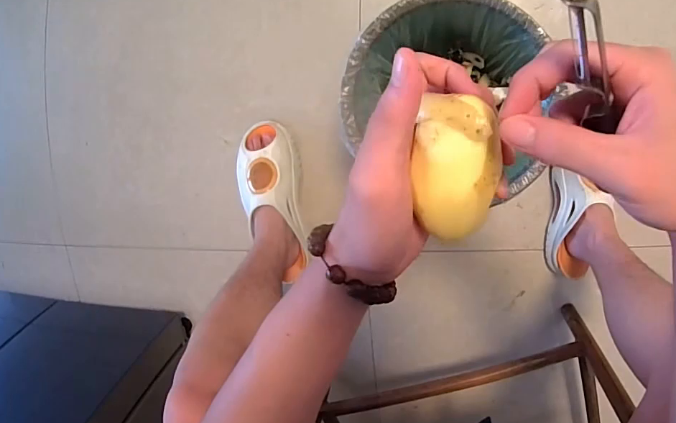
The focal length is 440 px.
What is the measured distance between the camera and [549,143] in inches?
7.04

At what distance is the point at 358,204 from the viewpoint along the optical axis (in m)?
0.210

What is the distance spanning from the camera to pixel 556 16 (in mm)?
655

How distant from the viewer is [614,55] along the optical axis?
0.526 feet

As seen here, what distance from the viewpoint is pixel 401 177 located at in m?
0.203

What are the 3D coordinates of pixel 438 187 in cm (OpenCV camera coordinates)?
(5.1, -1.2, 22.3)

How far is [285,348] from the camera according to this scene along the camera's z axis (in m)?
0.250

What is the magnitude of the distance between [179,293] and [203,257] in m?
0.118

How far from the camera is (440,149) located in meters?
0.220

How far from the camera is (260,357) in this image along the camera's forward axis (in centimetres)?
25.3

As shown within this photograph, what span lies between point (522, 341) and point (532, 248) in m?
0.215

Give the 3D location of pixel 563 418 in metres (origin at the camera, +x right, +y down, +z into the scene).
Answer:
(0.524, 0.515, 0.892)

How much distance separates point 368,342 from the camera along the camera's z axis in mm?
889

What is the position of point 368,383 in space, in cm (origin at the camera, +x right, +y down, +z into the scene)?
(5.3, 37.5, 92.4)

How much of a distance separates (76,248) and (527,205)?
42.02 inches
